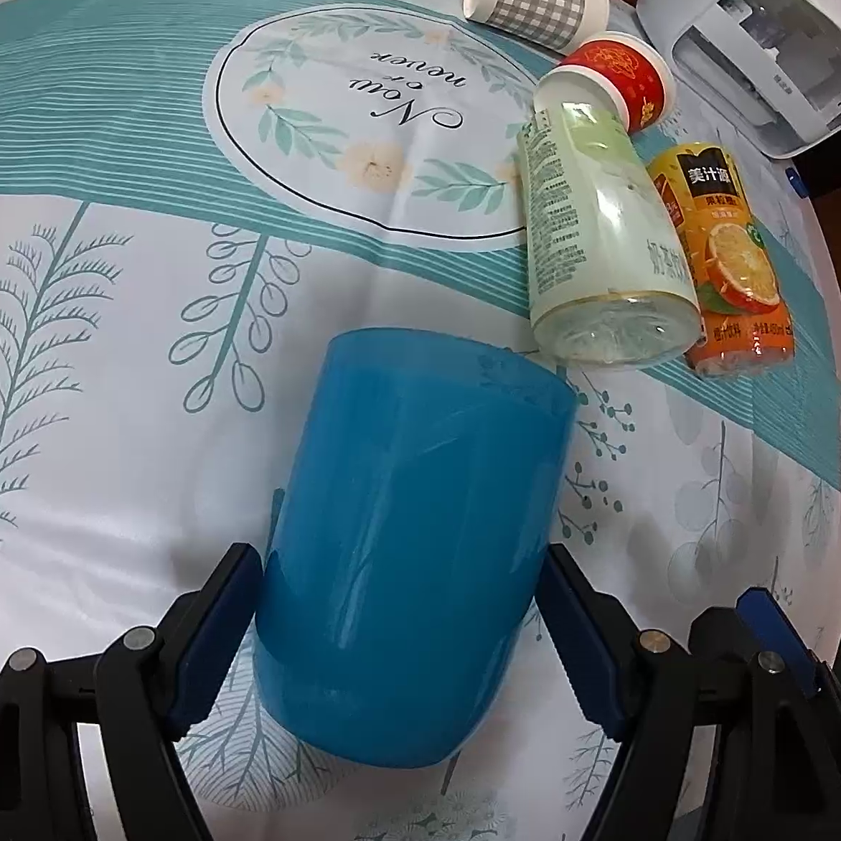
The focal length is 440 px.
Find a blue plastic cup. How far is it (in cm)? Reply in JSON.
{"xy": [409, 544], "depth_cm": 8.8}
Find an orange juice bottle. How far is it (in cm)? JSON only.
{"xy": [748, 331], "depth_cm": 15.2}
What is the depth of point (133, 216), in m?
0.133
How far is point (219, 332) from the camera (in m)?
0.138
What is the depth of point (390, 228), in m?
0.160
